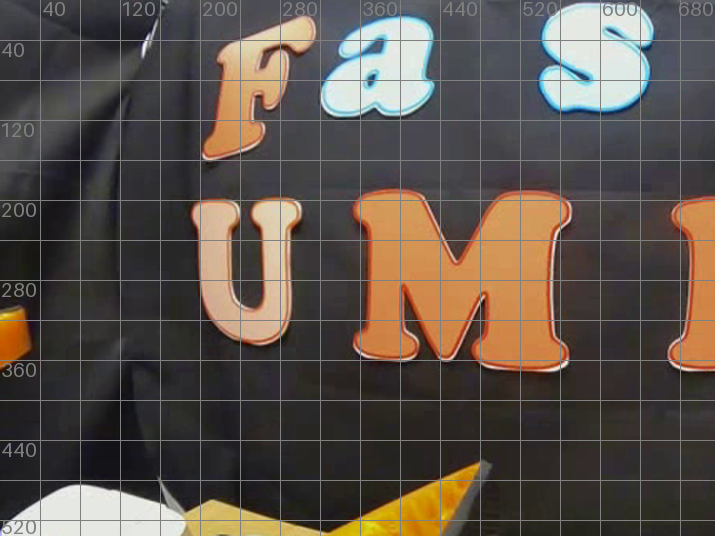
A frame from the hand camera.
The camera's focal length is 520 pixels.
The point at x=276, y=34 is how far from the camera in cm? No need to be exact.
Approx. 103 centimetres.

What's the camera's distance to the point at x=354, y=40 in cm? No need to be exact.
Approx. 93 centimetres.

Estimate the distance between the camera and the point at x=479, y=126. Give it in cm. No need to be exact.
Approx. 80 centimetres.

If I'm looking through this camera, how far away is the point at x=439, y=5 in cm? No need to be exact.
Approx. 86 centimetres.

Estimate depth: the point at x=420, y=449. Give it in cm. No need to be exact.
Approx. 85 centimetres.

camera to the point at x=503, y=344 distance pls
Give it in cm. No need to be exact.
Approx. 77 centimetres.

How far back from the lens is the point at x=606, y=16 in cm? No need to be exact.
Approx. 70 centimetres.

